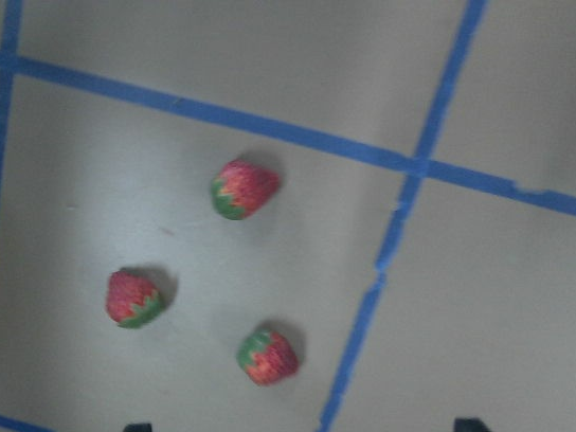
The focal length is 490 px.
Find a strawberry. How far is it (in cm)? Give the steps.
Pixel: (244, 185)
Edges: (217, 211), (261, 167)
Size in the image = √((261 - 217)² + (211 - 167)²) = 62 px
Real size ≈ 3.2 cm
Distance from the camera = focal length × real size / size in the image = 490 × 3.2 / 62 = 25.3 cm
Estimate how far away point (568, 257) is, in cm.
27.6
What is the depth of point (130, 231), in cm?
29.5
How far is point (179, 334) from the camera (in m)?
0.31
